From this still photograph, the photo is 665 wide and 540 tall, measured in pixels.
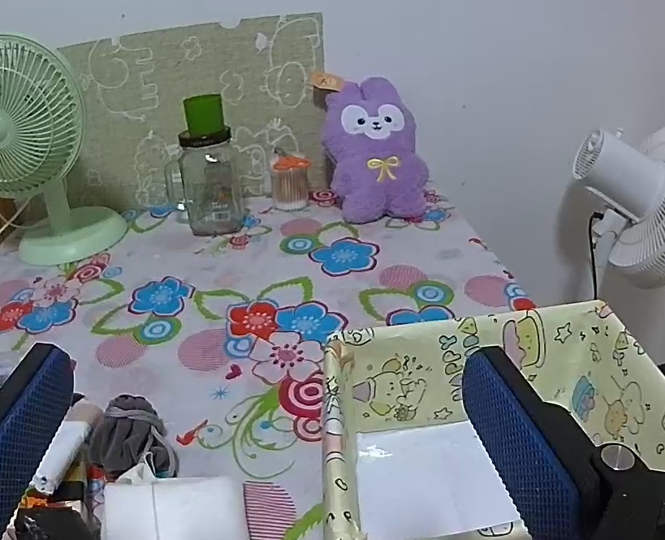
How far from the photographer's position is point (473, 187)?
2.795 feet

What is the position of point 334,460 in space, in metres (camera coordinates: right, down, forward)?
(0.003, 0.088, 0.221)

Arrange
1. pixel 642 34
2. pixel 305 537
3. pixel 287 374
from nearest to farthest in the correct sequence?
pixel 305 537
pixel 287 374
pixel 642 34

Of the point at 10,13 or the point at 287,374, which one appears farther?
the point at 10,13

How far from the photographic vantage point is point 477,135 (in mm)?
808

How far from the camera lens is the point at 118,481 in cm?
28.9

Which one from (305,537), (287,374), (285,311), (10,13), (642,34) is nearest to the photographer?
(305,537)

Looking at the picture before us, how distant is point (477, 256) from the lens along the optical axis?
58.4cm

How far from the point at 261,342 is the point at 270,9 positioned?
19.70 inches

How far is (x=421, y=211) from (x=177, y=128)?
1.303ft

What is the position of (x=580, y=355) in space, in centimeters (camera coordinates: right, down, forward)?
(17.8, 6.4, 32.5)

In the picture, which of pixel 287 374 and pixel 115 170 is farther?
pixel 115 170

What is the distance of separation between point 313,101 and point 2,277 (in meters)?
0.54

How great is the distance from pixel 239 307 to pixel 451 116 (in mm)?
494

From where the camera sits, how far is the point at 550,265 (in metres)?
0.96

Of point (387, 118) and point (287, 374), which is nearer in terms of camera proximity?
point (287, 374)

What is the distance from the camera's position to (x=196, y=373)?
1.403ft

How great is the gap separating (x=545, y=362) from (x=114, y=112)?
0.70m

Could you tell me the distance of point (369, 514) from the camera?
290 mm

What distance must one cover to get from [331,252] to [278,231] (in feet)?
0.31

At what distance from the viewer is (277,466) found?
0.34 m

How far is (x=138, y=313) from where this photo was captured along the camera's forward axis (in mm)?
511

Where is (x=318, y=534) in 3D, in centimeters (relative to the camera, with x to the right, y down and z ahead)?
(-0.4, 16.8, 28.5)
